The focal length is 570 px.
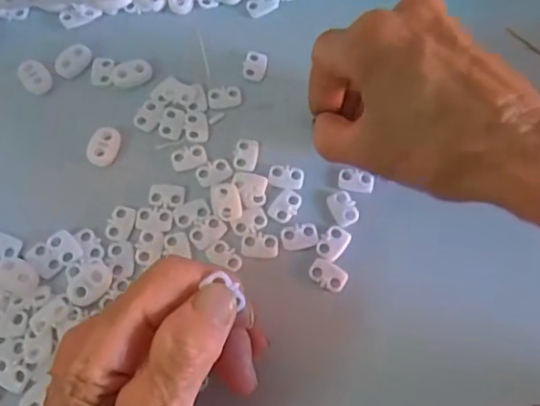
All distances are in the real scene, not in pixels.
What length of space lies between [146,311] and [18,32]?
0.700 feet

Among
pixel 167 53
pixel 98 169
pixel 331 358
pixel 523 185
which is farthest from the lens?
pixel 167 53

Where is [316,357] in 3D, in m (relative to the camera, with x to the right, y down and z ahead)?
(0.022, 0.073, 0.267)

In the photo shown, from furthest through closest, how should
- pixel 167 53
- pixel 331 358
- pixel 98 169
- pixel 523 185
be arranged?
pixel 167 53 → pixel 98 169 → pixel 331 358 → pixel 523 185

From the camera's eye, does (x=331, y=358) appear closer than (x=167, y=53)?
Yes

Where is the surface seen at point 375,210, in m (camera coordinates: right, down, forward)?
(0.054, 0.004, 0.287)

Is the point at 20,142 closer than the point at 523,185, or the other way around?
the point at 523,185

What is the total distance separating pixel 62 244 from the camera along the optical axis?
0.906 feet

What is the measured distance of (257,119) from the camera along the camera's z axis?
31.1 centimetres

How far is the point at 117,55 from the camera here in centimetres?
32.5

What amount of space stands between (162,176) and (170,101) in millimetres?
45

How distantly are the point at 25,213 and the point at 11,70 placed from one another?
0.086m

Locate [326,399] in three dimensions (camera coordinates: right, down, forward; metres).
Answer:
(0.026, 0.091, 0.262)

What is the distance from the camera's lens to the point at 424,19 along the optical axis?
8.85 inches

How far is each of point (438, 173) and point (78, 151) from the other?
184mm

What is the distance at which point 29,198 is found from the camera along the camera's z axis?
28.7cm

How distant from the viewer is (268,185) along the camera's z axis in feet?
0.962

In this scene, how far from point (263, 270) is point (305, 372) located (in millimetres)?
52

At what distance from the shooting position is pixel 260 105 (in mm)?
314

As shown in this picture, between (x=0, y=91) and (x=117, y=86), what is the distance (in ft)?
0.205

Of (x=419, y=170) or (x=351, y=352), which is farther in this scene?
(x=351, y=352)

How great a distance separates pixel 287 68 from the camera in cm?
32.4

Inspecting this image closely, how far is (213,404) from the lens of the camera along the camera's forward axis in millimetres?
253
